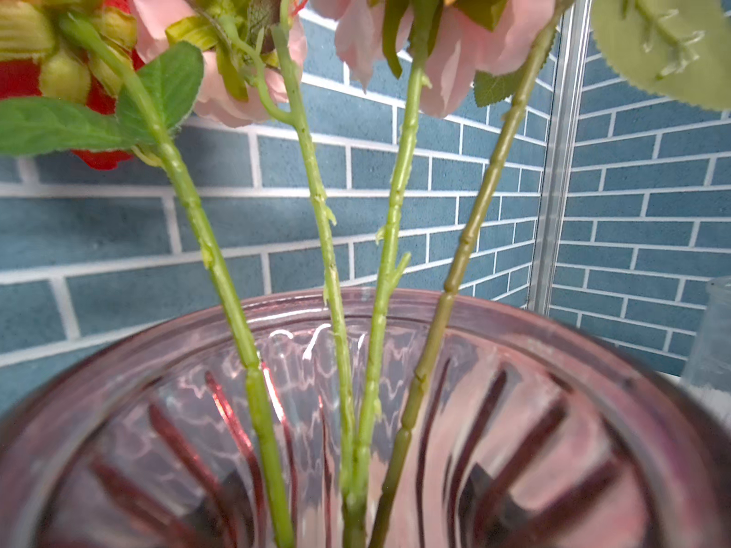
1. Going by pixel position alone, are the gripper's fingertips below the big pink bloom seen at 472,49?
Yes
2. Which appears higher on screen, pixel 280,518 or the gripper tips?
The gripper tips
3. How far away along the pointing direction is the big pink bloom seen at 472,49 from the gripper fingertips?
5.5 cm
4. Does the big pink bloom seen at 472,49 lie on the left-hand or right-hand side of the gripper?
Right
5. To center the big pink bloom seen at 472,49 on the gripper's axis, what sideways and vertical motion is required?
3.6 cm to the right, 10.9 cm up
